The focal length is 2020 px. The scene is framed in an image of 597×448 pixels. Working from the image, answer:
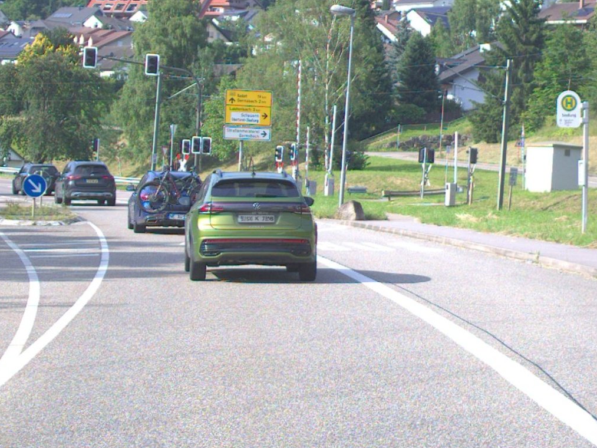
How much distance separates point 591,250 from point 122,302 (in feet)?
50.7

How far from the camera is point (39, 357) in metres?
16.6

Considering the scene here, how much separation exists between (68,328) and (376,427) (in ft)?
24.5

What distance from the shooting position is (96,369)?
15601 mm

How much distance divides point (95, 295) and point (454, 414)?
11.5 m

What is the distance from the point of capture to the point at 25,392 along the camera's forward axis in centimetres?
1401

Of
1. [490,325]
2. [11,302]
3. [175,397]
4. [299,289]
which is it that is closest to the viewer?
[175,397]

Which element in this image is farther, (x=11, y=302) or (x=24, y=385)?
(x=11, y=302)

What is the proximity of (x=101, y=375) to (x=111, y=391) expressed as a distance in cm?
96

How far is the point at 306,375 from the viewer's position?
15274 millimetres

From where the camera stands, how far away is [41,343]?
17.7 m

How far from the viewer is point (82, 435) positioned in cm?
1178

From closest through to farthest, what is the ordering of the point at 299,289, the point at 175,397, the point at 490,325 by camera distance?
1. the point at 175,397
2. the point at 490,325
3. the point at 299,289

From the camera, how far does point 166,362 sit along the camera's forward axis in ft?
53.2

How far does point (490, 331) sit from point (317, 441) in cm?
795

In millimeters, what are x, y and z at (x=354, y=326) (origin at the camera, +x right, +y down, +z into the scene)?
(545, 986, 19648)

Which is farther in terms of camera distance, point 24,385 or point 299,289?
point 299,289

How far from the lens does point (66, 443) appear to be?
37.6 feet

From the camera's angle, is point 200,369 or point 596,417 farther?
point 200,369

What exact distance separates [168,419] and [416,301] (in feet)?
36.4

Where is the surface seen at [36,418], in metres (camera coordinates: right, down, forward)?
(-1.62, 1.19, 12.53)

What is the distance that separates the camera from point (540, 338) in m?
18.6

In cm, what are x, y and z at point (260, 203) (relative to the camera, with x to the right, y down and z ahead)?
(-49, -26, 2615)
